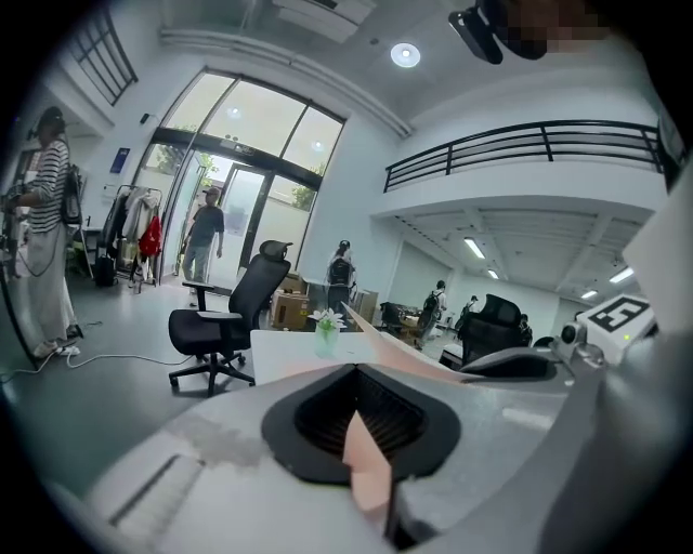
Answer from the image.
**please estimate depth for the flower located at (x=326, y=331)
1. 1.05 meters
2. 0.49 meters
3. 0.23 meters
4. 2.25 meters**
2

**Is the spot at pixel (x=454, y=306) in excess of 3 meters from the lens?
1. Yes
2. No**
1

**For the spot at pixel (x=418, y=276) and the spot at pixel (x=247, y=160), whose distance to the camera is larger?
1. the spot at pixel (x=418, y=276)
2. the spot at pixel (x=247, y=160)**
1

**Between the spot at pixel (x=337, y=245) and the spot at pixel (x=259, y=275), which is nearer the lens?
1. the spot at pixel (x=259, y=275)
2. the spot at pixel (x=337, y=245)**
1

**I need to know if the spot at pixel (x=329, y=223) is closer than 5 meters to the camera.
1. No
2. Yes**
2

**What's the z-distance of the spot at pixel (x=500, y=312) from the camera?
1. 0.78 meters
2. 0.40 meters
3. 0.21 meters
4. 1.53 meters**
1

